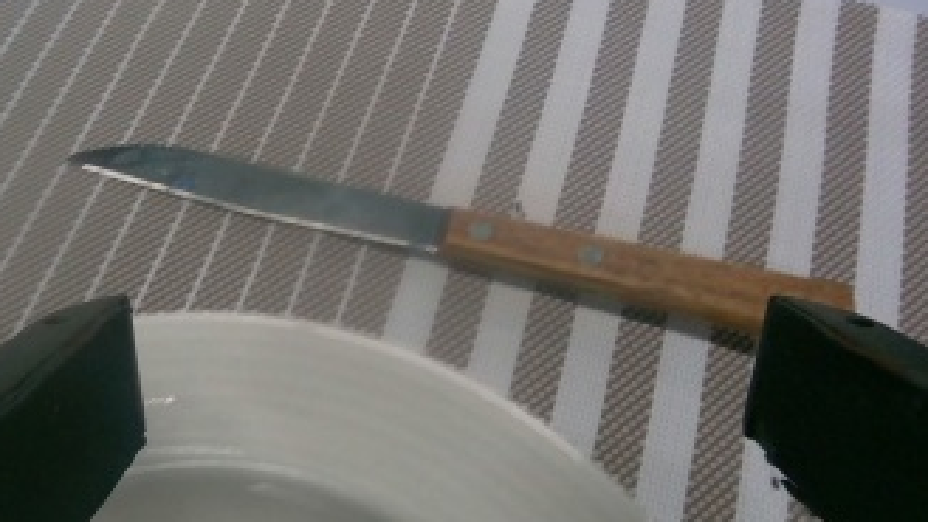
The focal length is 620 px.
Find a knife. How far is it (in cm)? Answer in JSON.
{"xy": [661, 280], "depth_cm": 14.5}
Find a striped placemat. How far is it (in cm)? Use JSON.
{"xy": [590, 88], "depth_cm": 18.1}
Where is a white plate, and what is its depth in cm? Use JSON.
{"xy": [342, 486], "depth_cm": 11.5}
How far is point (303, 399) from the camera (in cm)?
11.6
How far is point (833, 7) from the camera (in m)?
0.191
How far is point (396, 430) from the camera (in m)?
0.114
